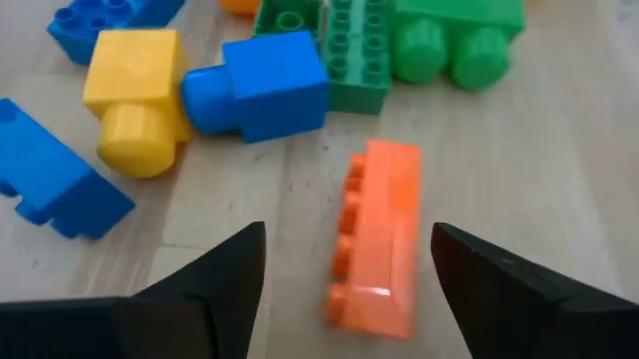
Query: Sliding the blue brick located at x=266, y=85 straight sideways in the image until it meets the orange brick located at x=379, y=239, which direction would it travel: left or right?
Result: Right.
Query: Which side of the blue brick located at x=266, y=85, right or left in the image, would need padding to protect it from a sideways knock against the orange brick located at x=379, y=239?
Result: Right.
